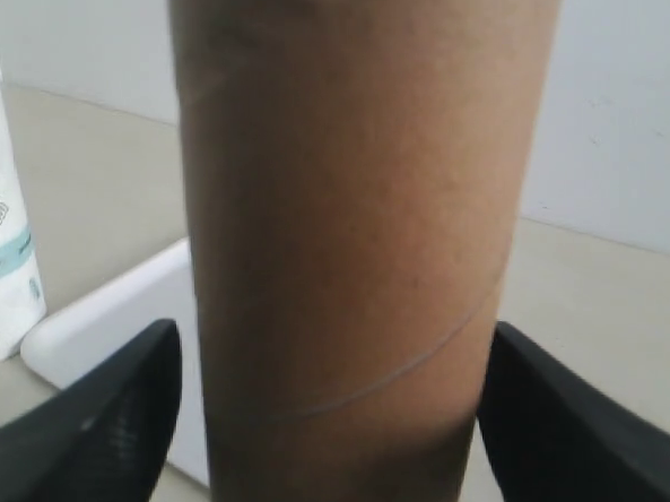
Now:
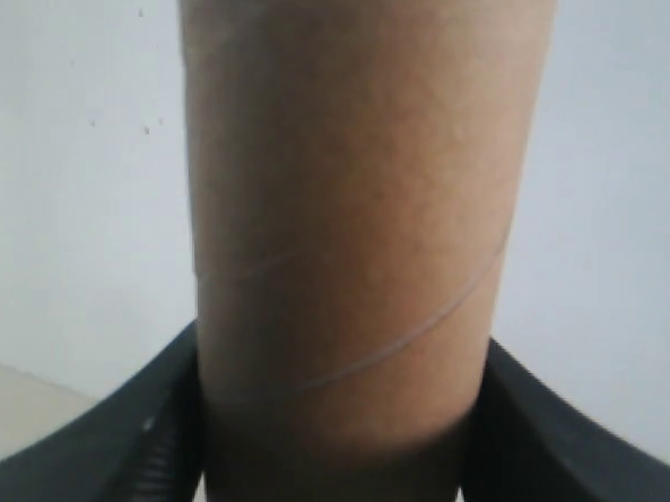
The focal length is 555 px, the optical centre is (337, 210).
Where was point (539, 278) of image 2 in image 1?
out of view
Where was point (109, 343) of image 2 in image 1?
[135, 46]
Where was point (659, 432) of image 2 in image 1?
out of view
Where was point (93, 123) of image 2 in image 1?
out of view
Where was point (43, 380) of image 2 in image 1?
[73, 102]
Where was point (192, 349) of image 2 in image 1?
on the gripper
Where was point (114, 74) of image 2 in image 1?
out of view
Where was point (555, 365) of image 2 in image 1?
out of view
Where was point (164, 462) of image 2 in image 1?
on the gripper
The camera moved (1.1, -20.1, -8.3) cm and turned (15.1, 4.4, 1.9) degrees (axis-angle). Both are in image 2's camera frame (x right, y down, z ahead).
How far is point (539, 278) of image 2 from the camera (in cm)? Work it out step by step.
Match in image 1: out of view, so can't triangulate
Estimated depth: about 51.9 cm
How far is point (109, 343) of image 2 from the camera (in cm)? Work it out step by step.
Match in image 1: (135, 46)
Lens distortion: small
With the camera's turn undone = (135, 46) rotated by (-15.1, -4.4, -1.9) degrees = (91, 202)
Disparity in y = 202 - 343 = -141 px
Pixels from centre = 202 - 210 = -8 px
Depth = (focal length * move down - pixels from centre * move ahead) / disparity = (555 * (-20.1) - (-8) * (-8.3)) / (-141) = (-11155.5 - 66.4) / (-141) = -11221.9 / (-141) = 79.6 cm
